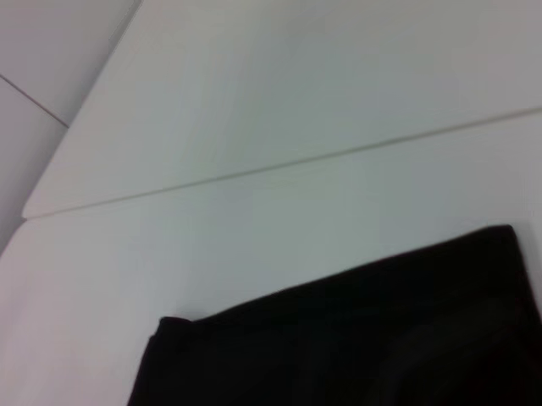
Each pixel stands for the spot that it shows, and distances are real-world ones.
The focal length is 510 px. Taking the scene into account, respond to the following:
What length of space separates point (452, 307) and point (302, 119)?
0.226 metres

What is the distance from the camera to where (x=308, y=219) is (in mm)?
366

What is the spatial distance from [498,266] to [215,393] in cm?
18.6

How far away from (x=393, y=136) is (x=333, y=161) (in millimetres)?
49

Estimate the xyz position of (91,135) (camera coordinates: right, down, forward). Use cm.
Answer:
(-25.9, -9.6, 72.4)

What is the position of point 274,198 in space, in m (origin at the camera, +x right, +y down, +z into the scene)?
(-0.001, -0.005, 0.403)

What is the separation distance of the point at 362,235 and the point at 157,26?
2.035 ft

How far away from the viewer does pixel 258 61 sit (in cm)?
54.6

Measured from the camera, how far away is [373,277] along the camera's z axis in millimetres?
302

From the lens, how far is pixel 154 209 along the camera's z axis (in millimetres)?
505

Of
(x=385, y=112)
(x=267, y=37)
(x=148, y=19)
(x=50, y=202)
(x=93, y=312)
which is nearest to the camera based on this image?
(x=385, y=112)

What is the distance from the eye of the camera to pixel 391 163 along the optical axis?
347 mm

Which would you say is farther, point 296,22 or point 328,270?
point 296,22

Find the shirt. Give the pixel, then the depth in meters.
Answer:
[356, 337], 0.287 meters

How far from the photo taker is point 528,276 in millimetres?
251

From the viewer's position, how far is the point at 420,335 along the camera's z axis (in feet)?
0.868

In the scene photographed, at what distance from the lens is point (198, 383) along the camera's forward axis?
33.8 cm

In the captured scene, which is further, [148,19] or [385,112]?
[148,19]
